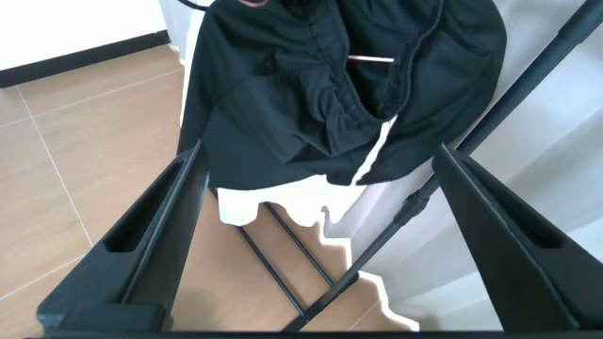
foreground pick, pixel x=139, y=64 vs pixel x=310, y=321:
pixel x=310, y=321
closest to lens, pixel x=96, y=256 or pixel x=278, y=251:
pixel x=96, y=256
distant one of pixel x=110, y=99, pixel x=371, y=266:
pixel x=110, y=99
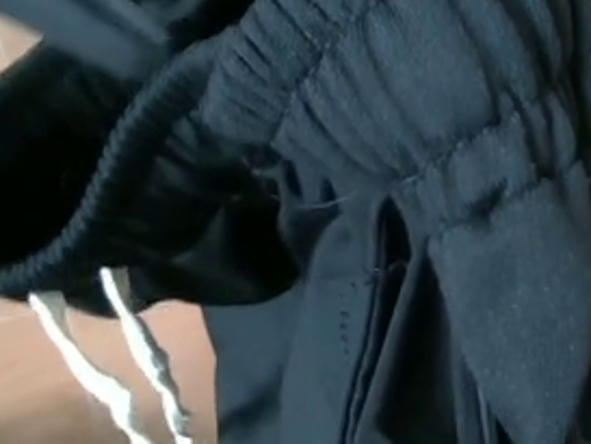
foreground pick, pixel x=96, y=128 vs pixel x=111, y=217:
pixel x=111, y=217
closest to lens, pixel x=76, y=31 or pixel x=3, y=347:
pixel x=76, y=31
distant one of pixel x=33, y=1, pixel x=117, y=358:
pixel x=117, y=358
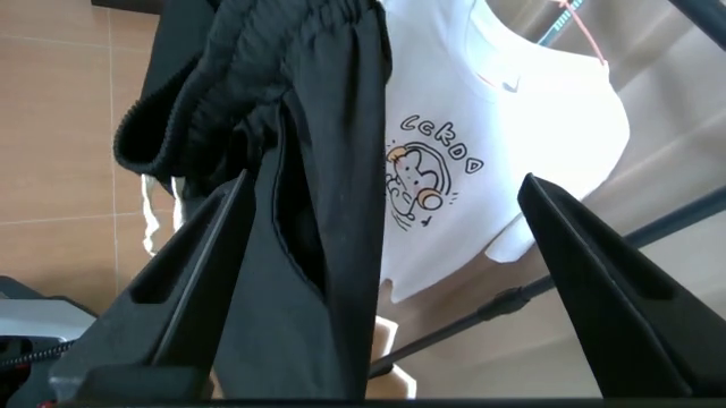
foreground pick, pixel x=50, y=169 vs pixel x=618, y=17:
pixel x=618, y=17
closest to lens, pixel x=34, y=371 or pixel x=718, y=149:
pixel x=718, y=149
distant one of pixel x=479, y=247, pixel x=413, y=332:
pixel x=413, y=332
